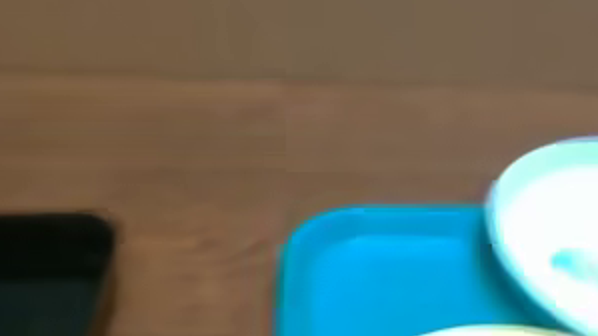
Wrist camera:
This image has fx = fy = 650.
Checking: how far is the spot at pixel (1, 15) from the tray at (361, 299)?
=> 46.0 centimetres.
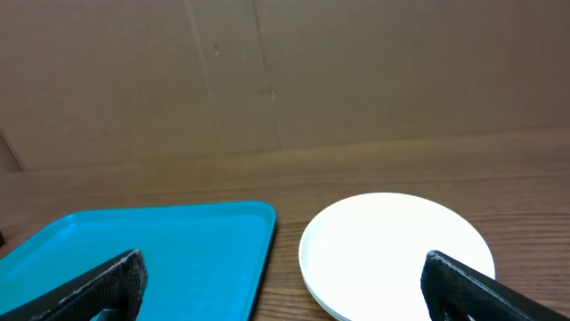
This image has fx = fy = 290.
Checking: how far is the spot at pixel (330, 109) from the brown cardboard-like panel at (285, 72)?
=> 11.8 centimetres.
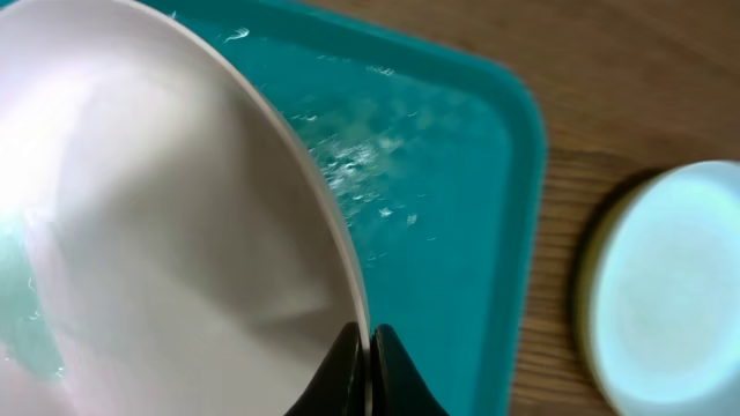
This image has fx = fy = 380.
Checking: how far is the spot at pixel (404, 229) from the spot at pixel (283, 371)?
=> 11.8 centimetres.
